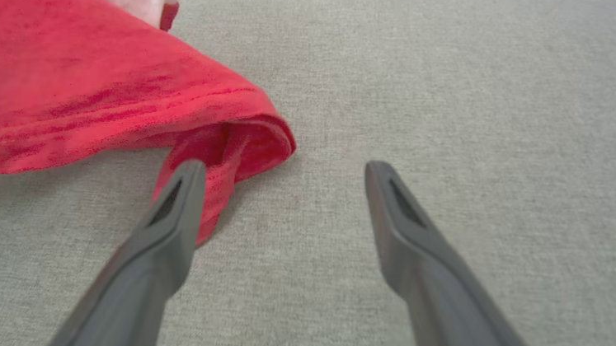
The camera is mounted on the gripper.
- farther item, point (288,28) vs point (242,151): Point (288,28)
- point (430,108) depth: 24.7 cm
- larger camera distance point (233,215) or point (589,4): Point (589,4)
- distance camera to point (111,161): 21.6 cm
